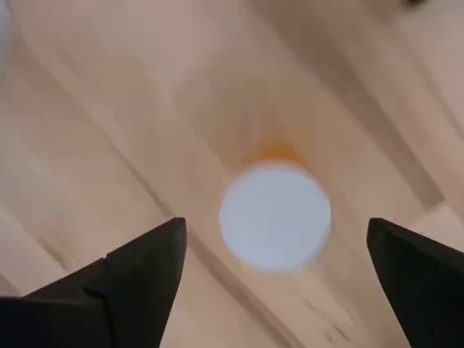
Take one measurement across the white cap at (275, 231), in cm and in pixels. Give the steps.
True span ≈ 4.6 cm
Opposite edges: (275, 163), (275, 270)
Span in pixels = 270 − 163 = 107 px
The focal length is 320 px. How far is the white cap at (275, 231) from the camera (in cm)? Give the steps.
Depth = focal length × true span ÷ span in pixels = 320 × 4.6 ÷ 107 = 13.8 cm
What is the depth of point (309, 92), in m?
0.18
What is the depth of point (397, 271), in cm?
8.8
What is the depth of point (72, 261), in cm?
21.8
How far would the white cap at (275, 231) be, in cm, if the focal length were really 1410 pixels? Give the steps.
Depth = focal length × true span ÷ span in pixels = 1410 × 4.6 ÷ 107 = 60.6 cm
